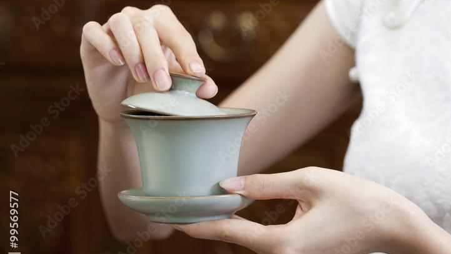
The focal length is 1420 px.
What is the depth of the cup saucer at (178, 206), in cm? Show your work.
Endpoints: (118, 195), (254, 202)
Actual size ≈ 9.7 cm
Size in pixels = √((254 - 118)² + (202 - 195)²) = 136 px
Distance from the camera = focal length × actual size / size in pixels = 1420 × 9.7 / 136 = 101.3 cm
